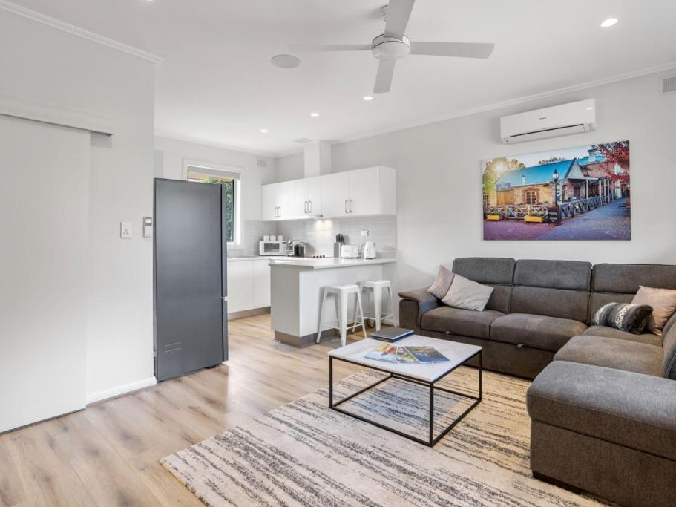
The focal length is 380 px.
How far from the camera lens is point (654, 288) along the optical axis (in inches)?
117

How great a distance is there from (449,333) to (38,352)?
3.19 meters

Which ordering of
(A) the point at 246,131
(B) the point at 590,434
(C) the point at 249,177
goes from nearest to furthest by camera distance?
(B) the point at 590,434
(A) the point at 246,131
(C) the point at 249,177

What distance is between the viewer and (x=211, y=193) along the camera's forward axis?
3.50 meters

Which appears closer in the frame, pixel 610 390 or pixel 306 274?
pixel 610 390

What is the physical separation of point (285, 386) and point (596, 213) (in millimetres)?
3274

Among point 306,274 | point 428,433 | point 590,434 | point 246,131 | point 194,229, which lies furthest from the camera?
point 246,131

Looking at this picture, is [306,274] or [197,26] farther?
[306,274]

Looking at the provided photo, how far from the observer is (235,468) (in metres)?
1.98

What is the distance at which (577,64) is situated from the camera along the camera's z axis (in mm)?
3144

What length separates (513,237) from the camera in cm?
401

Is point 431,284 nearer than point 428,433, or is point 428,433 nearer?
point 428,433

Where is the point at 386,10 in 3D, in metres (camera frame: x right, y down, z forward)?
(0.29, -1.43, 2.20)

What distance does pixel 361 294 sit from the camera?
4617mm

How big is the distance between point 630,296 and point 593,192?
1022 millimetres

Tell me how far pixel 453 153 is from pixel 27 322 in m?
4.24

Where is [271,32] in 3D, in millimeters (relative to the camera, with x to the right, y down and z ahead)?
(-479, -1601, 2738)

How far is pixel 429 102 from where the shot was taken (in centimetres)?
405

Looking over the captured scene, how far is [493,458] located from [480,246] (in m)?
2.68

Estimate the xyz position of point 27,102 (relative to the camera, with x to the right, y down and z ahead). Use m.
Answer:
(-1.98, -0.97, 2.48)

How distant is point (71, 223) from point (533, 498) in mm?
3180

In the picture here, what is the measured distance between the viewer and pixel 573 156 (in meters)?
3.60

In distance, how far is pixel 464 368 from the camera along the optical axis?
342 centimetres
